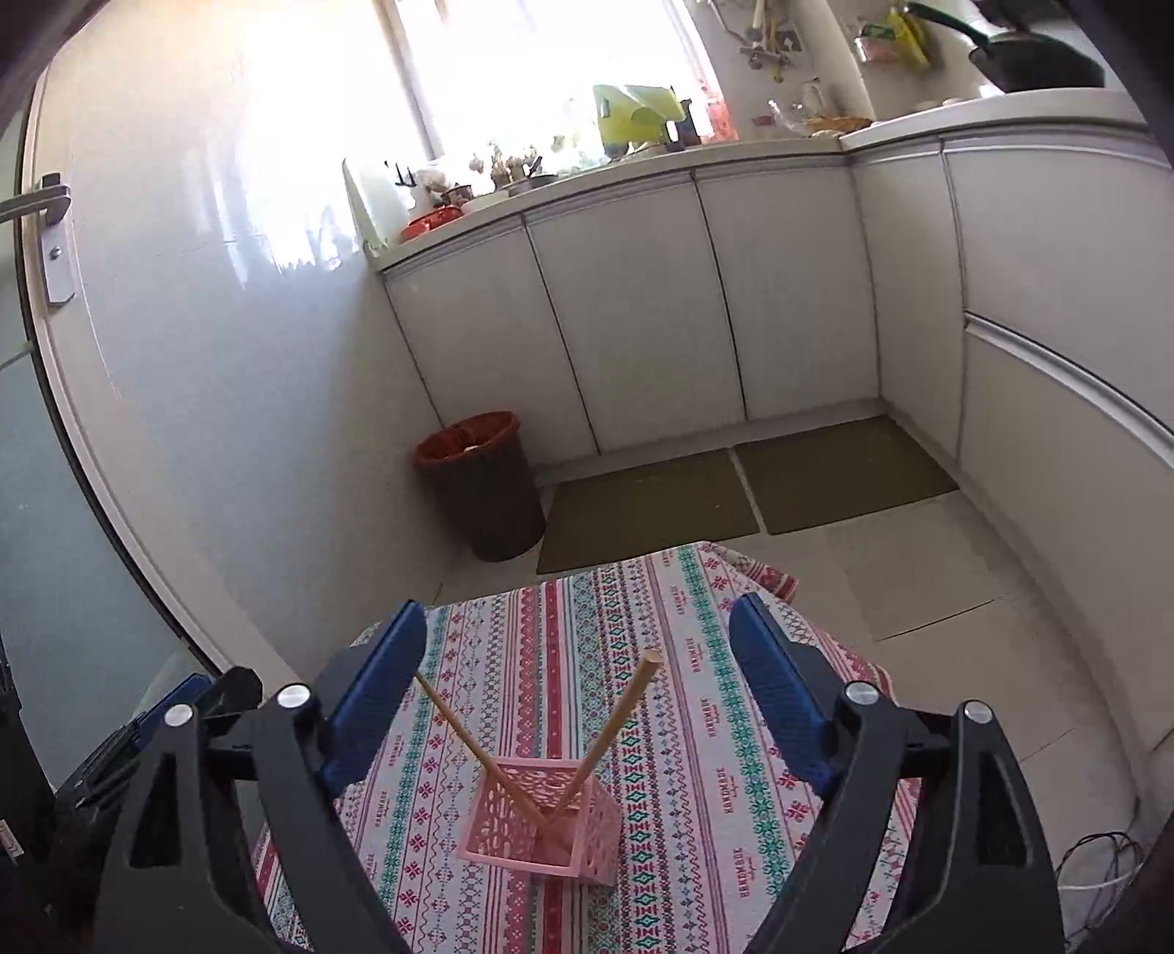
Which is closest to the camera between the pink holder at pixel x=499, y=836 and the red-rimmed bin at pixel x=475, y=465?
pink holder
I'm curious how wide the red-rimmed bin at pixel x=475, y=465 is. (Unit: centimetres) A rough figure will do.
23
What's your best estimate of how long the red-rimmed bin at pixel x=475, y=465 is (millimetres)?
369
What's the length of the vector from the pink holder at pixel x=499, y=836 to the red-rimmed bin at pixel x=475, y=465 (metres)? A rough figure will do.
0.78
